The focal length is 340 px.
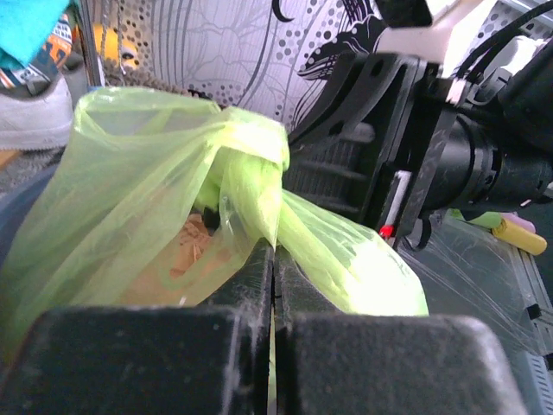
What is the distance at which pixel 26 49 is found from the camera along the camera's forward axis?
36.6 centimetres

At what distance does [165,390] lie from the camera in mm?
30

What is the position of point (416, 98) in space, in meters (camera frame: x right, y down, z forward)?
(0.071, -0.058, 0.168)

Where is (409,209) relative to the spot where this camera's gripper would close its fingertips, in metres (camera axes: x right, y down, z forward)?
(0.075, -0.017, 0.036)

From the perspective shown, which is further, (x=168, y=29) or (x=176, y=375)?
(x=168, y=29)

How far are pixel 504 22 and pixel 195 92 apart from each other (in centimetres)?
64.7

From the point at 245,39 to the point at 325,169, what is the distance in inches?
25.59

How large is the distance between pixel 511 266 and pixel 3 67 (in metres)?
1.056

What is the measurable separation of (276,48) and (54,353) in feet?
2.542

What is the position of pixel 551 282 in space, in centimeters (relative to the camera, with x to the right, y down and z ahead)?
(76.9, 19.4, 92.4)

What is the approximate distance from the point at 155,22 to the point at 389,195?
0.770 meters

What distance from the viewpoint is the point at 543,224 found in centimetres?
111.5

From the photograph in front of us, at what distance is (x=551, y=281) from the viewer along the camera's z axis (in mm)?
926

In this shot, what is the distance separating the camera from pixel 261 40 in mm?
710

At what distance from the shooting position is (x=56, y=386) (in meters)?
0.030

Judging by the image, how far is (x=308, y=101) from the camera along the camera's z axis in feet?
2.569

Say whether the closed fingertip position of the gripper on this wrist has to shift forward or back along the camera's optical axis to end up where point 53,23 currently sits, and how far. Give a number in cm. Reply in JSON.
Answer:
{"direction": "forward", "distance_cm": 25.5}

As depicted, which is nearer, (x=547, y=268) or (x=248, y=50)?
(x=248, y=50)

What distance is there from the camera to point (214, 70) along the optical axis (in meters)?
0.784

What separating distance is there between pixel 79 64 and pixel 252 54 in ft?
1.173

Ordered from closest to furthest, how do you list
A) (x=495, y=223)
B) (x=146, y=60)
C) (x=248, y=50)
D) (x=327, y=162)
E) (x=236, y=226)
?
(x=236, y=226) < (x=327, y=162) < (x=248, y=50) < (x=146, y=60) < (x=495, y=223)

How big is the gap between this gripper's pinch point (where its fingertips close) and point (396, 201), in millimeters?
77

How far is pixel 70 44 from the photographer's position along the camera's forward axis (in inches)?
17.03

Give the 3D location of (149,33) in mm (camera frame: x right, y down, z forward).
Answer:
(-291, -410, 758)

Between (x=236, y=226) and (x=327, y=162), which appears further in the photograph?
(x=327, y=162)

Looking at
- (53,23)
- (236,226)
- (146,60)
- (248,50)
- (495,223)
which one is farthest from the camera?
(495,223)

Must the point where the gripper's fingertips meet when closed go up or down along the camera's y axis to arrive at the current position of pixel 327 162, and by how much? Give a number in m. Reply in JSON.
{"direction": "up", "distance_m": 0.042}
